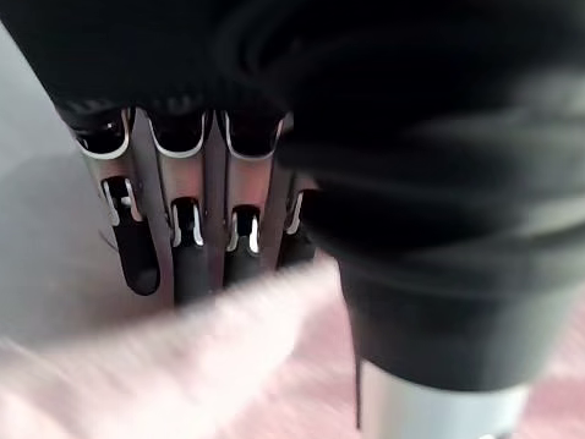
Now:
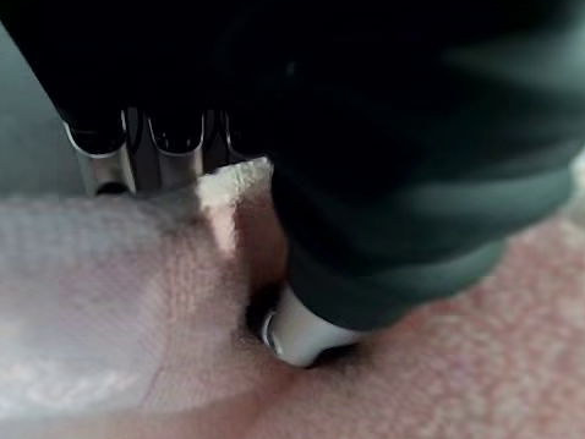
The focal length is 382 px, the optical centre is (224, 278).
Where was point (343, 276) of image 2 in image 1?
on the gripper
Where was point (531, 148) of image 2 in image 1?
on the gripper
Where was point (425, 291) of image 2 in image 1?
on the gripper
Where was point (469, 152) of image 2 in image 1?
on the gripper
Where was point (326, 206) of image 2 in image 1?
on the gripper
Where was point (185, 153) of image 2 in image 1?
moved
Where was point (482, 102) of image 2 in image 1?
on the gripper
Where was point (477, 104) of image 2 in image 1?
on the gripper
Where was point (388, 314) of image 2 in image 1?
on the gripper
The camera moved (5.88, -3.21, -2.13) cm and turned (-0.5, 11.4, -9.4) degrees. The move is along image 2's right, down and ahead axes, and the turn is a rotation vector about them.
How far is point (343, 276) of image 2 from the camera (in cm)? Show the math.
Same point in image 1: it moves with the camera, so can't triangulate
Depth ≈ 7.4 cm
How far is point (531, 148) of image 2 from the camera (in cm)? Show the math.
Same point in image 1: it moves with the camera, so can't triangulate
Depth ≈ 5.1 cm
